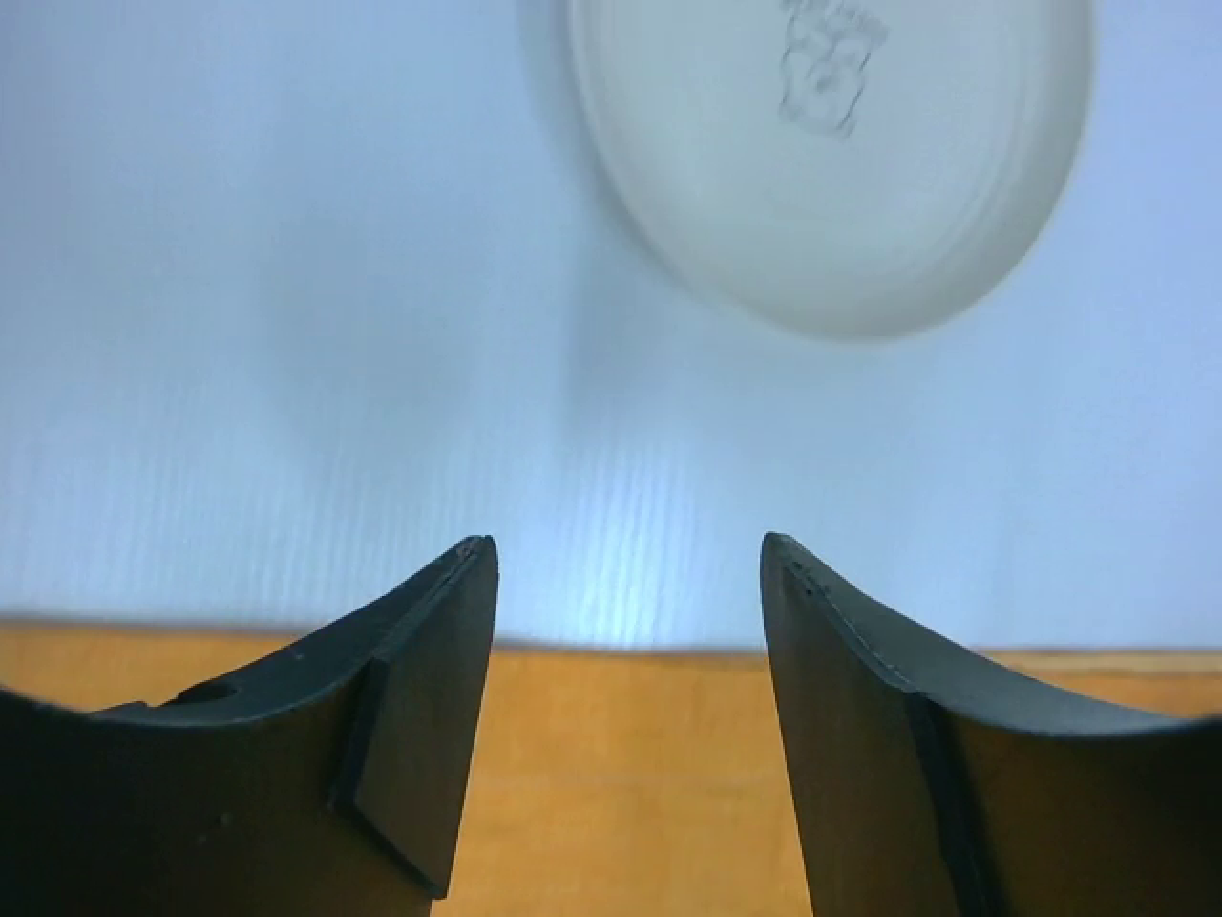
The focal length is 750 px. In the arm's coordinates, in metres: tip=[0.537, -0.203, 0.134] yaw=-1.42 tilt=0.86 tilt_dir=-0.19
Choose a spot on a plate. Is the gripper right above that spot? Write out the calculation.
Plate: pixel (841, 172)
Where the gripper would land: (514, 494)
Error right in the picture: about 0.119 m
Error up in the picture: about 0.112 m
Picture right, in the arm's axes = (cos(yaw), sin(yaw)) = (cos(-1.42), sin(-1.42)) = (0.150, -0.989)
Picture up, in the arm's axes = (-sin(yaw), cos(yaw)) = (0.989, 0.150)
Move = error right * picture right + error up * picture up = 0.119 * (0.150, -0.989) + 0.112 * (0.989, 0.150) = (0.129, -0.101) m
New position = tip + move = (0.537, -0.203) + (0.129, -0.101) = (0.666, -0.304) m
Distance to move = sqrt(0.129^2 + (-0.101)^2) = 0.164 m
Lined up (within 0.02 m)? 0.164 >= 0.02, so no
